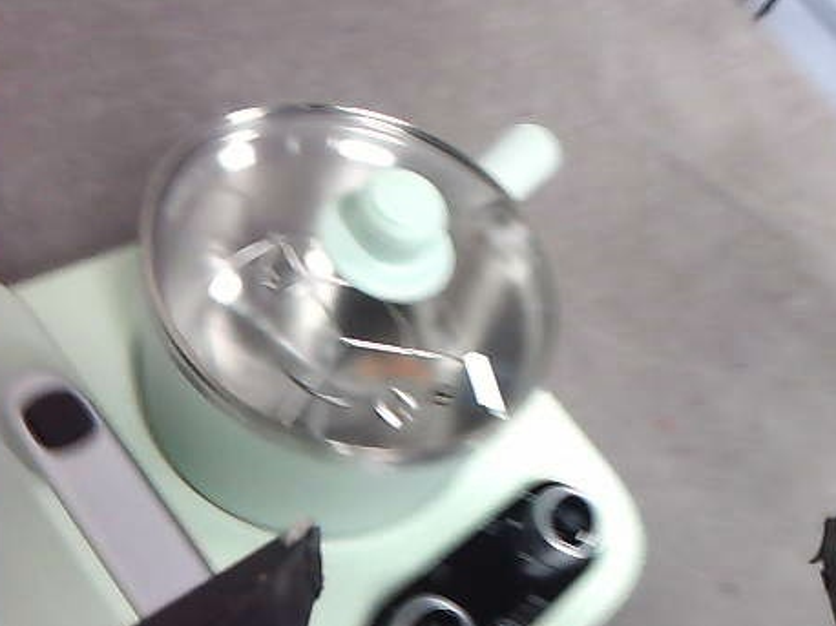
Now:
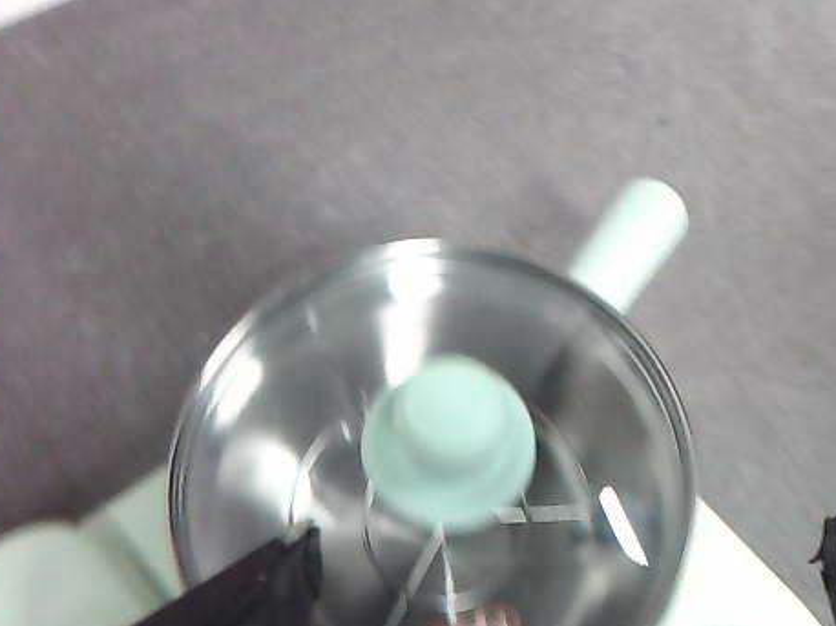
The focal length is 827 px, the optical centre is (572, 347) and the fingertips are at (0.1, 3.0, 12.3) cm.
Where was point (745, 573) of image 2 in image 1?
[569, 440]
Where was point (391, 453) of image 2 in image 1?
[345, 234]
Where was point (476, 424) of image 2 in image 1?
[422, 219]
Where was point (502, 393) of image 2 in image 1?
[442, 208]
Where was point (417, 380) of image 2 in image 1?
[385, 176]
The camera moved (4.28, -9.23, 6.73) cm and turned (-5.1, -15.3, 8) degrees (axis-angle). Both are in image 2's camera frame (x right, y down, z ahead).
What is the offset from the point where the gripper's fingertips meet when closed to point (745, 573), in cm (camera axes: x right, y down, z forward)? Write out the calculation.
Match in image 1: (569, 440)
Lens distortion: small
Corrected for the turn = (569, 440) rotated by (5.1, 15.3, -8) degrees = (802, 352)
Shift in y = 352 - 573 = -221 px
Pixels from centre = 352 - 347 = 5 px
Depth = (focal length * move down - pixels from centre * move ahead) / shift = (827 * (-9.23) - 5 * 6.73) / (-221) = (-7633.21 - 33.65) / (-221) = -7666.86 / (-221) = 34.7 cm
Right of the camera = (x - centre x) * depth / focal length = (745 - 572) * 34.7 / 827 = 7.3 cm
Down from the camera = (y - centre y) * depth / focal length = (573 - 347) * 34.7 / 827 = 9.5 cm
Offset = (right, down, depth) - fingertips = (7.3, 9.5, 34.7) - (0.1, 3.0, 12.3) = (7.2, 6.5, 22.4) cm
Between the fingers? no
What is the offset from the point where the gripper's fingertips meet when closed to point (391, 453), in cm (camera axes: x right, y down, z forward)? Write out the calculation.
Match in image 1: (345, 234)
Lens distortion: small
Corrected for the turn = (345, 234) rotated by (5.1, 15.3, -8) degrees = (551, 181)
Shift in y = 181 - 453 = -272 px
Pixels from centre = 181 - 347 = -166 px
Depth = (focal length * move down - pixels from centre * move ahead) / shift = (827 * (-9.23) - (-166) * 6.73) / (-272) = (-7633.21 - (-1117.18)) / (-272) = -6516.03 / (-272) = 24.0 cm
Right of the camera = (x - centre x) * depth / focal length = (391 - 572) * 24.0 / 827 = -5.3 cm
Down from the camera = (y - centre y) * depth / focal length = (453 - 347) * 24.0 / 827 = 3.1 cm
Offset = (right, down, depth) - fingertips = (-5.3, 3.1, 24.0) - (0.1, 3.0, 12.3) = (-5.4, 0.1, 11.7) cm
Between the fingers? no
